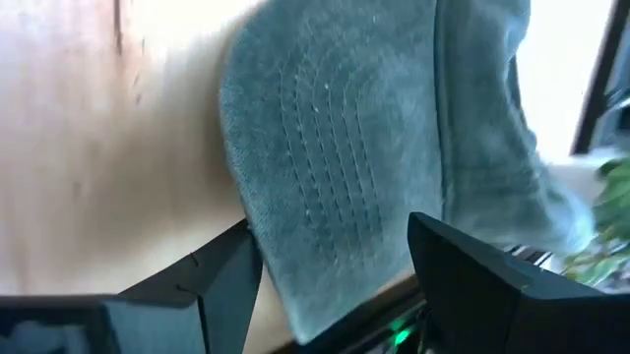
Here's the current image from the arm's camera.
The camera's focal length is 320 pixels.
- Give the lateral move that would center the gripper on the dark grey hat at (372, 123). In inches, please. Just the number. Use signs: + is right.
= +0.5
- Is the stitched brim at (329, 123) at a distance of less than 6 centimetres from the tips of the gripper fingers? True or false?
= True.
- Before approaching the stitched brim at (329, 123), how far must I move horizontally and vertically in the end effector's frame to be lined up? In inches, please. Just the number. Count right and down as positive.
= (-0.2, -1.3)
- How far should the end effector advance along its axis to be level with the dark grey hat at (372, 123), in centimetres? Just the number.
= 3.0
